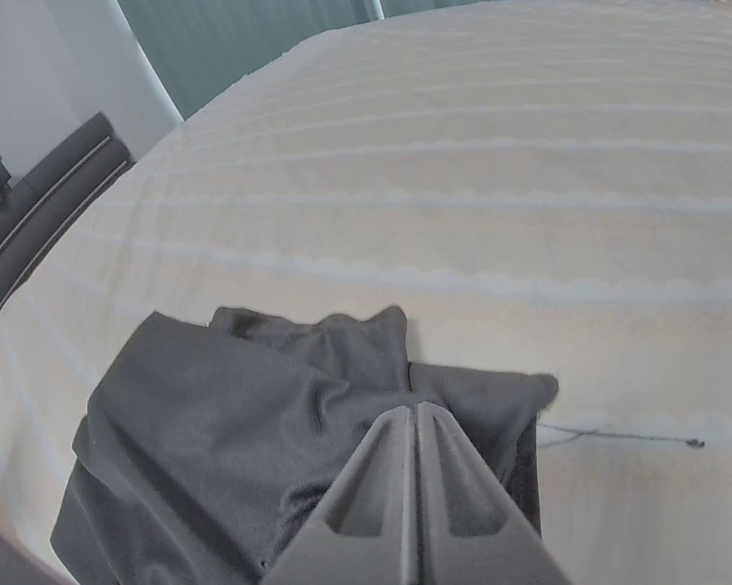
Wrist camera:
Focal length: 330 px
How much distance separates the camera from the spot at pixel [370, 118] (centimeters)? 36.3 centimetres.
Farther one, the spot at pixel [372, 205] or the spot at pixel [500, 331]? The spot at pixel [372, 205].
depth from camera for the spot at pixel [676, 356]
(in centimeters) 11.8 centimetres.
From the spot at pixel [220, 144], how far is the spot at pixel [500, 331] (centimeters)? 52.1 centimetres.
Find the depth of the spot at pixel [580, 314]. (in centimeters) 15.1 centimetres.
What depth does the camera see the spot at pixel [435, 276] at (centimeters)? 19.9 centimetres.
